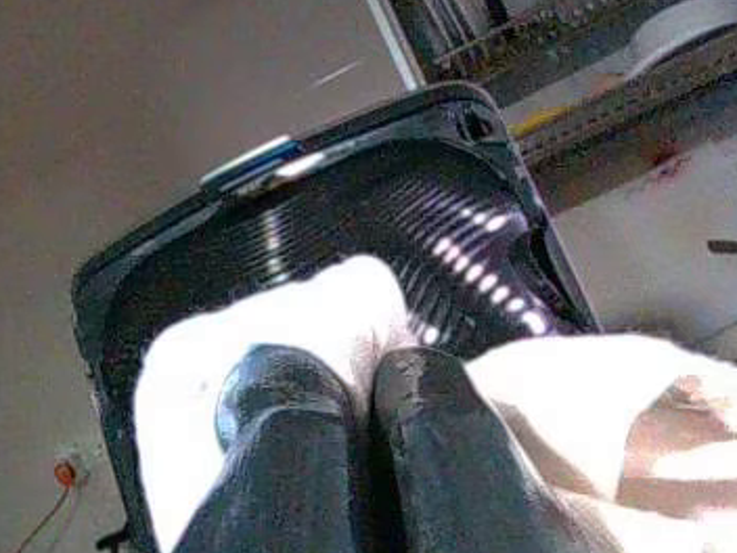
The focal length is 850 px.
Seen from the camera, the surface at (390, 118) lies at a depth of 78.6 cm.
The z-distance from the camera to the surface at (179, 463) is 11.0 cm.
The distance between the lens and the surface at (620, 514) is 9.6 cm.
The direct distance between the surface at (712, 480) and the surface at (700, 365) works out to 1.5 cm.
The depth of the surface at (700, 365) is 11.4 cm.
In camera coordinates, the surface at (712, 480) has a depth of 11.0 cm.
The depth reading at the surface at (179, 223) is 80.8 cm.
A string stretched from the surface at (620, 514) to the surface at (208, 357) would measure 5.3 cm.
